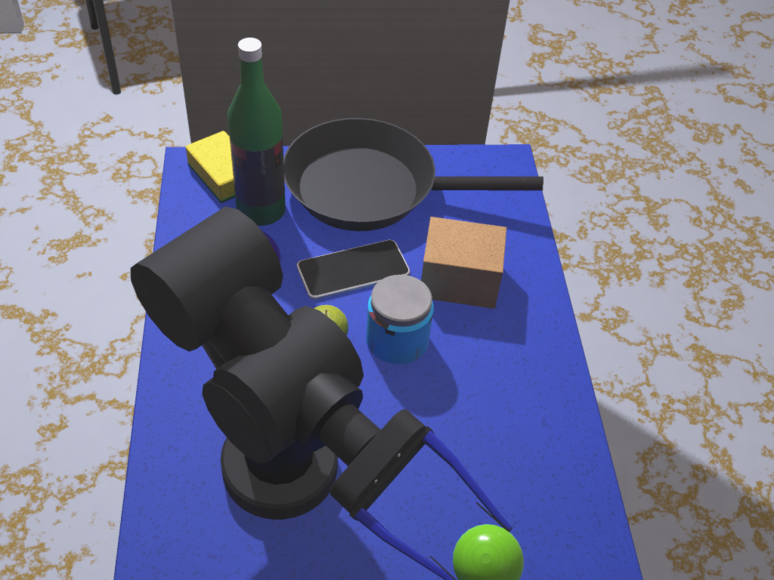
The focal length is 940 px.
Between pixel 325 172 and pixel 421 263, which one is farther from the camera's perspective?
pixel 325 172

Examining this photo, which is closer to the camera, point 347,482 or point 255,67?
point 347,482

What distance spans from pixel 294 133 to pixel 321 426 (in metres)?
1.14

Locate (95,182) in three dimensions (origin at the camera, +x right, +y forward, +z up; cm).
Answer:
(-86.2, 276.9, 31.9)

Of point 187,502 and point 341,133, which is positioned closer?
point 187,502

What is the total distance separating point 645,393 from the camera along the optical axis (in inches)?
93.60

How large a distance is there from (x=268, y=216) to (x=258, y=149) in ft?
0.44

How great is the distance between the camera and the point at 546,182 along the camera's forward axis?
2.87 meters

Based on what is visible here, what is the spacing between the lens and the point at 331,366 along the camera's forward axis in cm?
96.2

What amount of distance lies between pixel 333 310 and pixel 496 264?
0.23 m

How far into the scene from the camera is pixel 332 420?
94.3 centimetres

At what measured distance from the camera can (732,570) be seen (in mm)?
2078

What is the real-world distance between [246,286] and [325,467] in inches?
11.10

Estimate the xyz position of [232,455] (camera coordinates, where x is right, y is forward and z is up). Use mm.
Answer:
(-187, 1132, -201)

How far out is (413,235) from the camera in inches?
56.58

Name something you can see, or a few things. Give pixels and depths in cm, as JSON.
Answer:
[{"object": "jar", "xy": [399, 319], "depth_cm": 120.4}, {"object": "sponge", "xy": [213, 165], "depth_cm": 145.8}]

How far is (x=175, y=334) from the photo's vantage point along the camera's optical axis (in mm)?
981

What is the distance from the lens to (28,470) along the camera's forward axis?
2.15 metres
